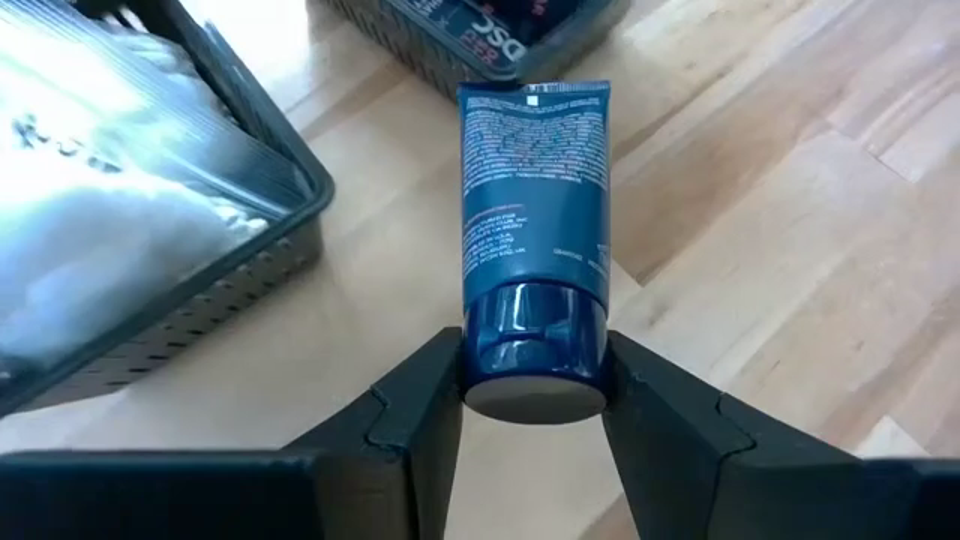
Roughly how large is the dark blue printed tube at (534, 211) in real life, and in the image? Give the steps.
Physical size ≈ 7.2 cm
Edges: (534, 84), (534, 422)
Size in the image = 422 − 84 = 338 px
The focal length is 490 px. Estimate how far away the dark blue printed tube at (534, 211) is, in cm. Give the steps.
Depth = focal length × physical size / size in the image = 490 × 7.2 / 338 = 10.4 cm
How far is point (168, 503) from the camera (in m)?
0.035
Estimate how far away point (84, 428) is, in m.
0.165
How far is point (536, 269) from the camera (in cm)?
9.3
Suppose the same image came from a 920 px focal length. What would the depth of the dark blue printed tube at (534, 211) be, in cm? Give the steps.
Depth = focal length × physical size / size in the image = 920 × 7.2 / 338 = 19.6 cm
